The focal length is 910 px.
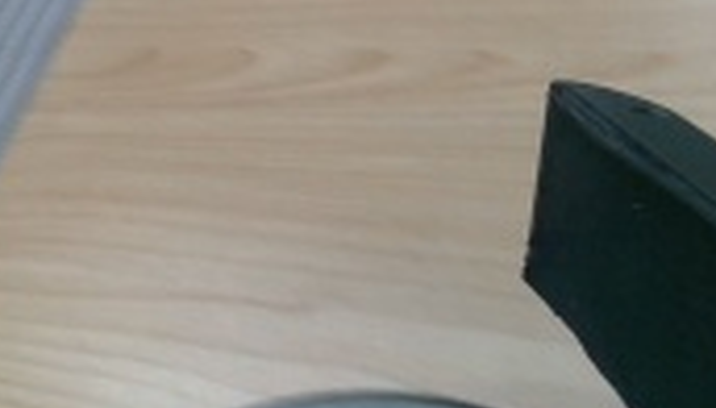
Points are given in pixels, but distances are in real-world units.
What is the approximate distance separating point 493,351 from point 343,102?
0.100 metres

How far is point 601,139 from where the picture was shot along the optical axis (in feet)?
0.308

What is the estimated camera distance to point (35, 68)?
0.356 metres

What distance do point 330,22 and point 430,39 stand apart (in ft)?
0.127

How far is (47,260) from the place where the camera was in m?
0.301

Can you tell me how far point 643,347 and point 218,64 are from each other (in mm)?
259

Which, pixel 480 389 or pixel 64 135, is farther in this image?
pixel 64 135

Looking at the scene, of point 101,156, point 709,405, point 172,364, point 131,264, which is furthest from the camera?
point 101,156

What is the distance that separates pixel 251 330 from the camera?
26.8cm

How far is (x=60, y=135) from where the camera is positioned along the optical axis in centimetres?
33.2

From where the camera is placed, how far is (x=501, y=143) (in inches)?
11.12

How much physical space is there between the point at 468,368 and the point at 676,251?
16.8 centimetres

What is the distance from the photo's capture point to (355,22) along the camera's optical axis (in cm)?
32.5

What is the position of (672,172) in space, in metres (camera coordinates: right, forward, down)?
(0.027, 0.085, -0.003)

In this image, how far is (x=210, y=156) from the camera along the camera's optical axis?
30.8 cm

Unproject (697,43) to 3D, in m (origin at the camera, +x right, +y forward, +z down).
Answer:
(0.098, 0.285, -0.048)

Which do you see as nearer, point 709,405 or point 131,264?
point 709,405

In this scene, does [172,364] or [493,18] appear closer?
[172,364]

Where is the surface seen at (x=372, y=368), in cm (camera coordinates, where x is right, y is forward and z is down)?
(0.3, 25.4, 4.3)

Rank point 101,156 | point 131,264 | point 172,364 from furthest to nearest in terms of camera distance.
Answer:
point 101,156 > point 131,264 > point 172,364

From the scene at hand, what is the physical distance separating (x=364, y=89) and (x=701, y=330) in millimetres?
232

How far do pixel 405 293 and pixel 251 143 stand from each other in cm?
7.8

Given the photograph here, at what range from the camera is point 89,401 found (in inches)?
10.56
